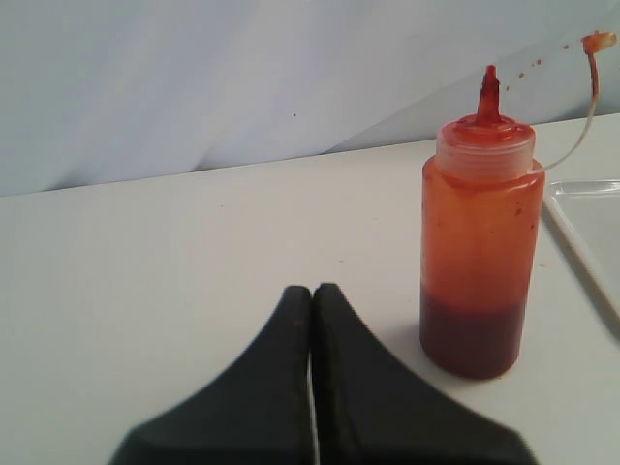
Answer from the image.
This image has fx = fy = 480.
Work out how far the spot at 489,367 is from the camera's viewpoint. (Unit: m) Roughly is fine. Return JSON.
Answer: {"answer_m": 0.33}
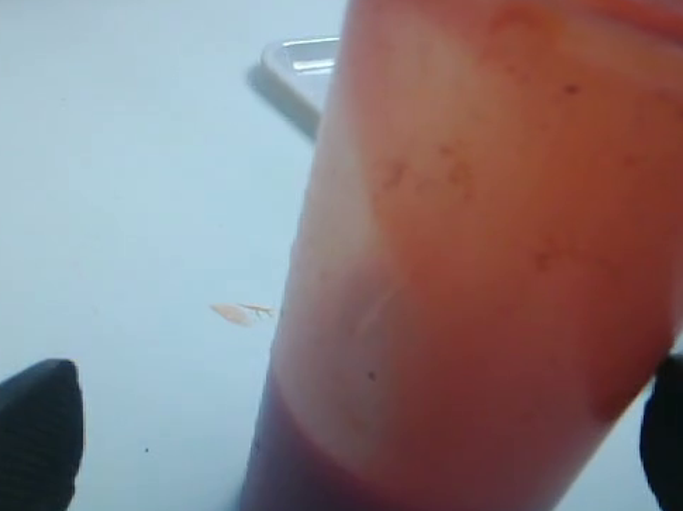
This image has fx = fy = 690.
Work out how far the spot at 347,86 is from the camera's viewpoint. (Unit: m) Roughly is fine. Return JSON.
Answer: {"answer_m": 0.10}
